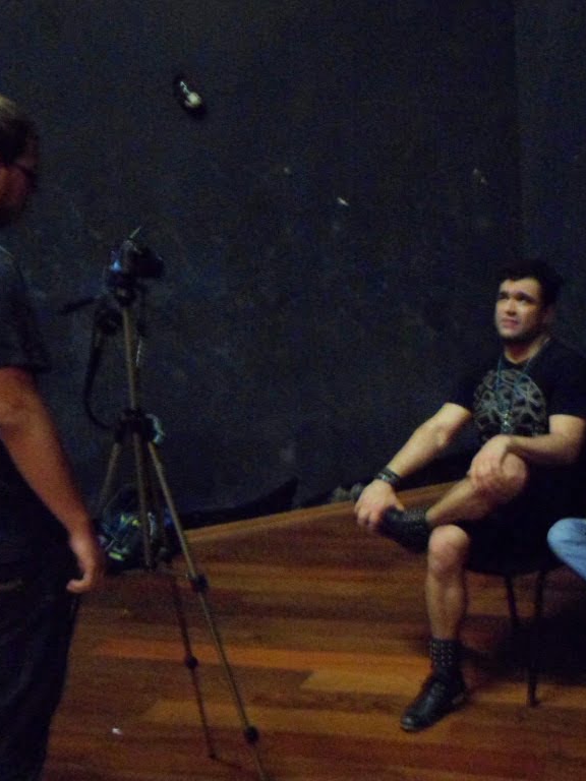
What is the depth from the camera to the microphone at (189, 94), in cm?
480.3
